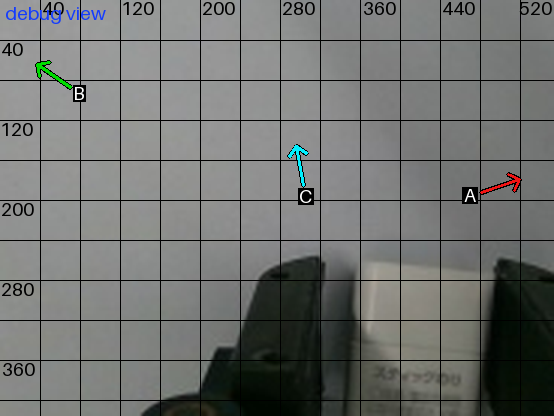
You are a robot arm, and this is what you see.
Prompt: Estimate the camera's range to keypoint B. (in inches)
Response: 4.8 in.

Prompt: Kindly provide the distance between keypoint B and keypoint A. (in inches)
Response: 3.5 in.

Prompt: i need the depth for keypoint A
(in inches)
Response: 4.5 in.

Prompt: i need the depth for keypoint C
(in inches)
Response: 4.6 in.

